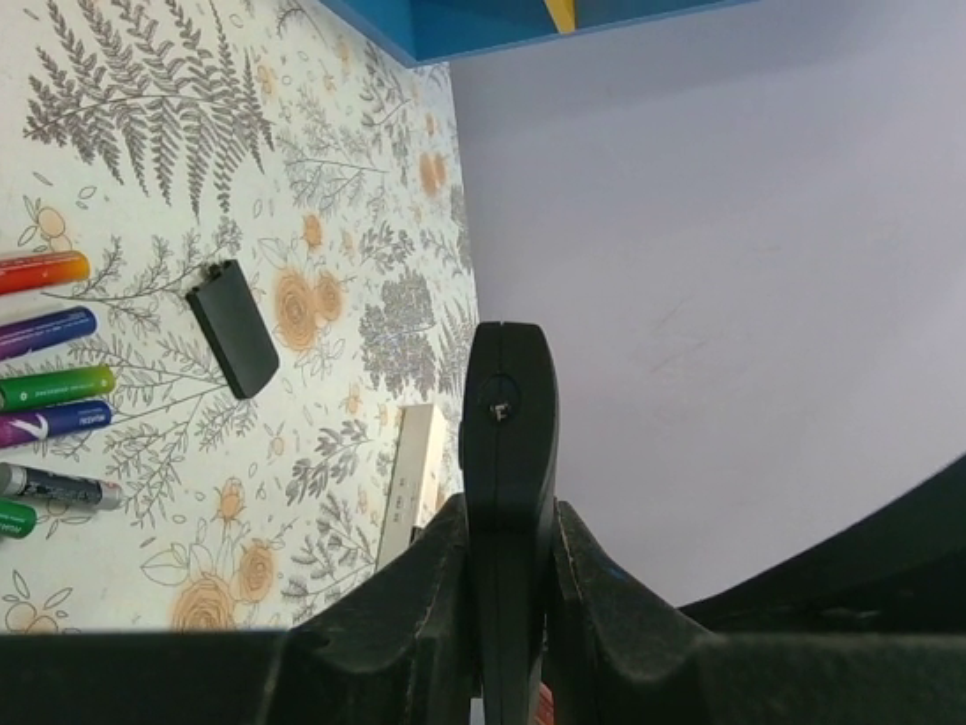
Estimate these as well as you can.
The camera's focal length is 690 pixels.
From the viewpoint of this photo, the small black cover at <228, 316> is 0.311 m away.
